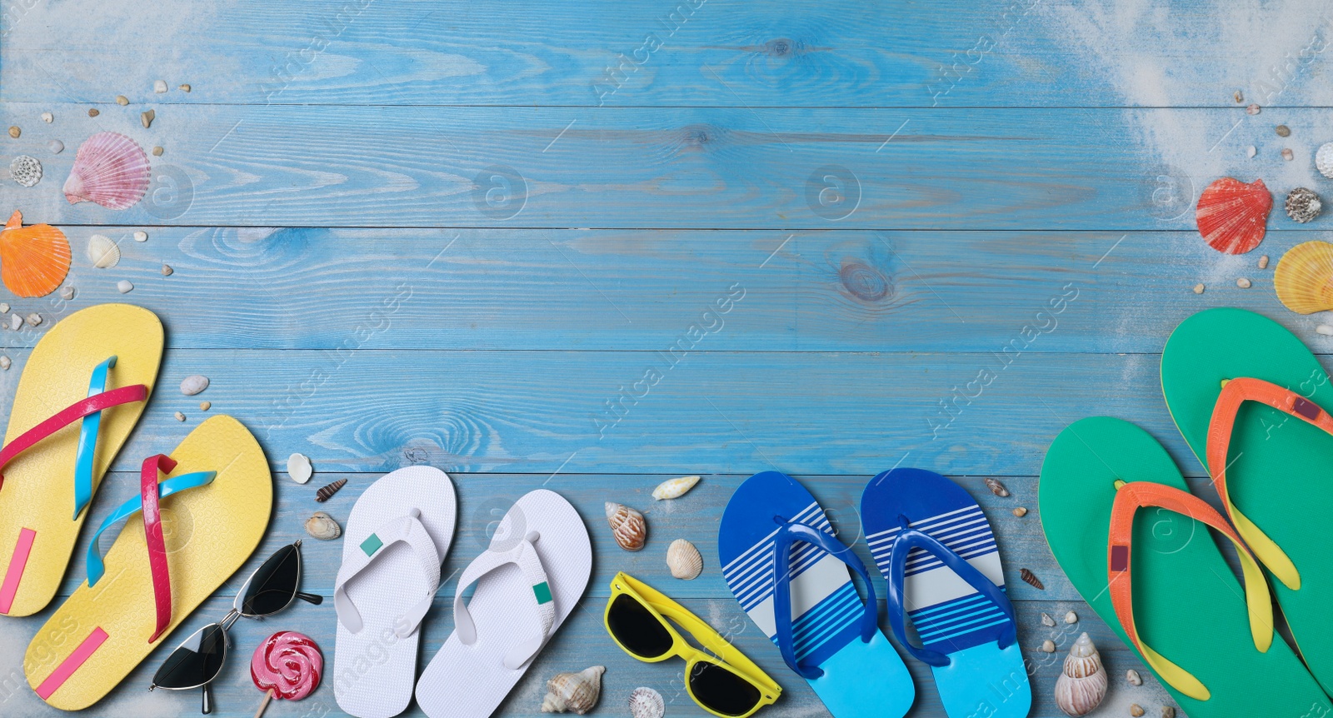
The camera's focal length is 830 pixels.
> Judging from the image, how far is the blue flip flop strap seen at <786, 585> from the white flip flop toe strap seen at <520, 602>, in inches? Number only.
7.8
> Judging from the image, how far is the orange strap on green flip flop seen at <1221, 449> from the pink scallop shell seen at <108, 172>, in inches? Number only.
34.1
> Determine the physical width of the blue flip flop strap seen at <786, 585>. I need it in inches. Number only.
2.8
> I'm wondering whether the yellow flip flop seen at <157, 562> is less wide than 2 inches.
no
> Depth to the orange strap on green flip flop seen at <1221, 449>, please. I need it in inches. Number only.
23.8
